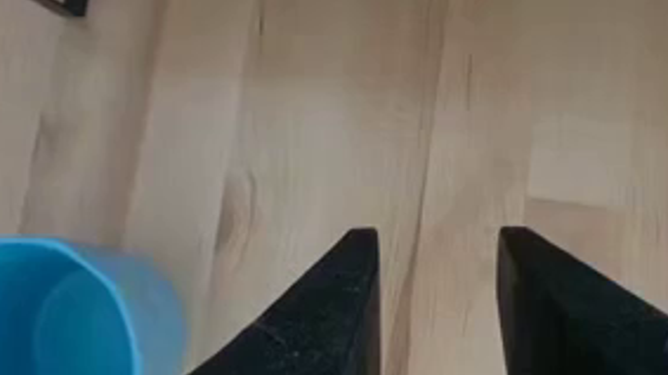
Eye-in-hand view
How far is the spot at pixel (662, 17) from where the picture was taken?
Around 356 mm.
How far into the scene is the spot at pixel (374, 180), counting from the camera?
Around 360 mm.
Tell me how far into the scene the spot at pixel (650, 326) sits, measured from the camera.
Around 74 mm.
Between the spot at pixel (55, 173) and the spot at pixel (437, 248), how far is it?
Around 181 mm.
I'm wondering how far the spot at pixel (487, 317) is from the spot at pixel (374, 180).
Around 81 mm.
